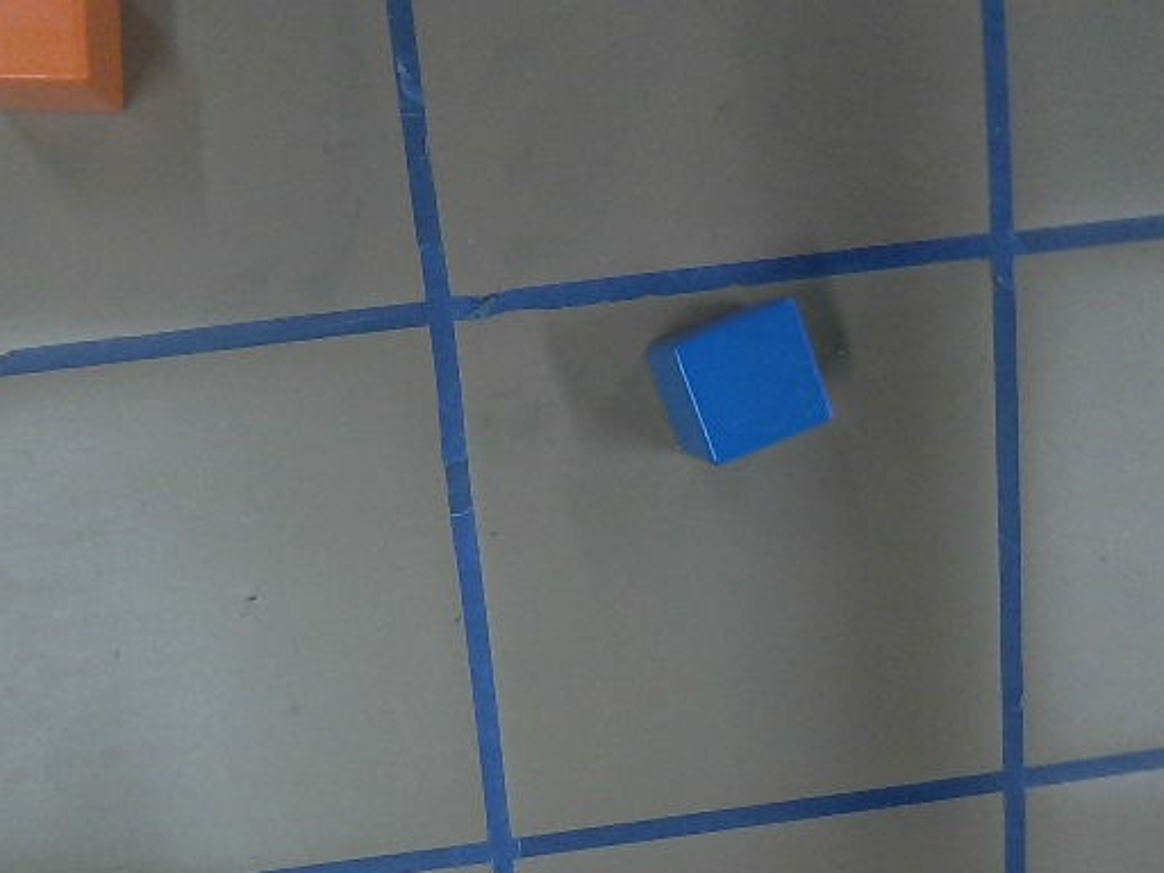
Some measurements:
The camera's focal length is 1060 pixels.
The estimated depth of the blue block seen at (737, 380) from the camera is 15.6 in.
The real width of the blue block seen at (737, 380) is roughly 2.4 in.
